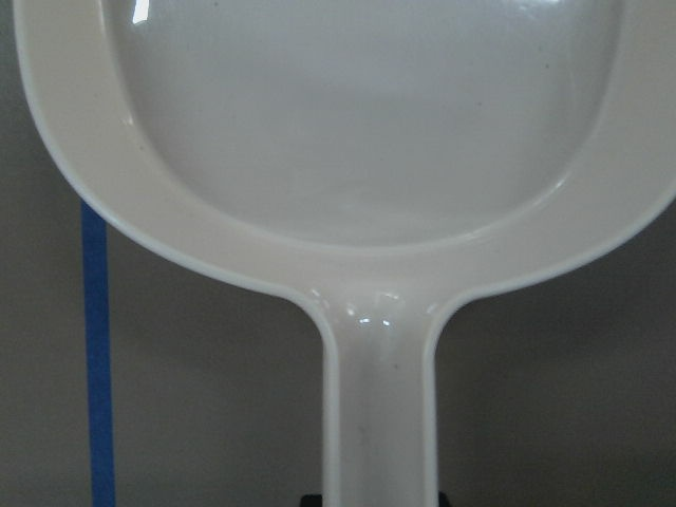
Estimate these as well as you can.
> Please compute the straight-line distance between pixel column 368, row 368 and pixel column 420, row 205. Use centimetres. Digits only.
7.2
> Report the depth value at pixel column 631, row 134. Use centimetres. Digits only.
17.3
> Give me the range from the camera to pixel column 404, row 142. Use centimetres. Digits only.
19.1
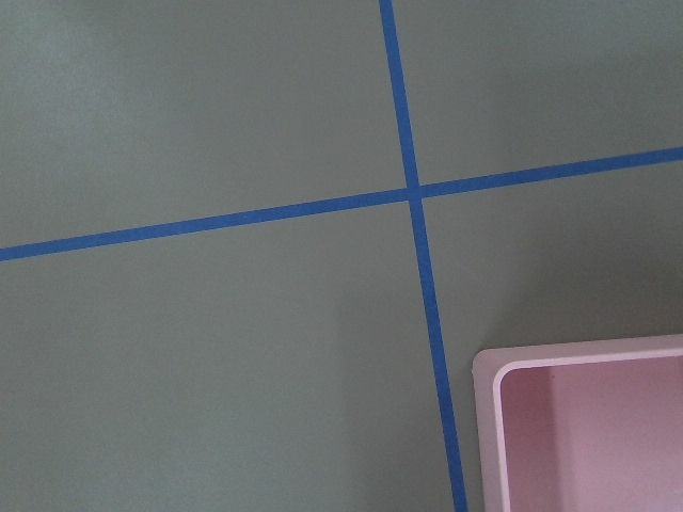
> Please compute the straight-line distance between pixel column 416, row 410 and pixel column 607, row 42. Use centimetres. Digits only.
32.0
> Report the depth value at pixel column 211, row 158. Use centimetres. Digits only.
39.5
> Give me the range from the camera to pixel column 607, row 42. Use centimetres. Digits only.
38.2
